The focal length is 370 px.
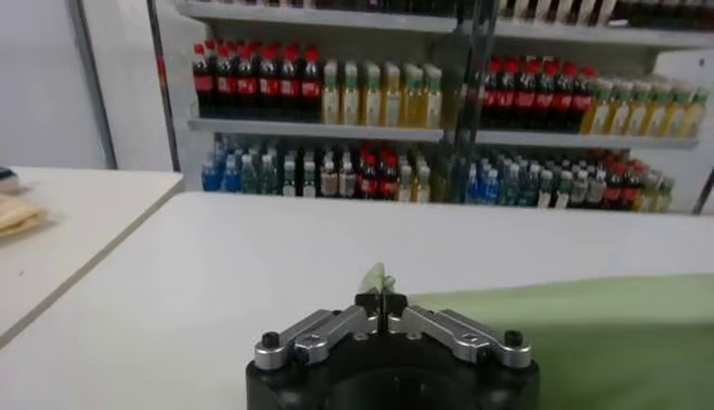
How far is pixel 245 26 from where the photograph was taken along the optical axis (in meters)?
1.439

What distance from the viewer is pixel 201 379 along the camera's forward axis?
0.261 m

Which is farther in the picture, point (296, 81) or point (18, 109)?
point (18, 109)

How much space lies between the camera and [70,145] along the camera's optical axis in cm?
189.2

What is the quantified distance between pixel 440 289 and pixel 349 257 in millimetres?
105

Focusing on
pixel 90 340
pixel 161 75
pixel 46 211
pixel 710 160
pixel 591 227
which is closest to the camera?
pixel 90 340

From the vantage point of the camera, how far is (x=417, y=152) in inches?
60.77

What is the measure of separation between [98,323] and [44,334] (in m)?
0.036

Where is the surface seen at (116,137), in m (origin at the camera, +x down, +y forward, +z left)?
(-0.385, 1.916, 1.264)

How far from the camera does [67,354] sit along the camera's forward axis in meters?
0.273

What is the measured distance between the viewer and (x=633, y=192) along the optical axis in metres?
1.432

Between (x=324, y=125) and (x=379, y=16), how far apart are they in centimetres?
38.9

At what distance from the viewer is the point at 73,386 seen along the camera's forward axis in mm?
251

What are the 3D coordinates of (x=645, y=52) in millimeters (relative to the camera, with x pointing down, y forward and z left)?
(-682, 1573, -1245)

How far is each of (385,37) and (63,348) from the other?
149.4 cm

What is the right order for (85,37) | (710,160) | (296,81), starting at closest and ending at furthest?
(296,81), (710,160), (85,37)

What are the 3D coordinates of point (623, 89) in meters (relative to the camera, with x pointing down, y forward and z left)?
(-0.433, 1.303, -0.951)

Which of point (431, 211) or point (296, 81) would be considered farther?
point (296, 81)

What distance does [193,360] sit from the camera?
27.6cm

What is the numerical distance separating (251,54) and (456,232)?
1052mm

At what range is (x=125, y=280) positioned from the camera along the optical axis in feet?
1.165

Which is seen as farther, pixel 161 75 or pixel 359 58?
pixel 359 58

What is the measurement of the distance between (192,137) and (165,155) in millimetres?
669
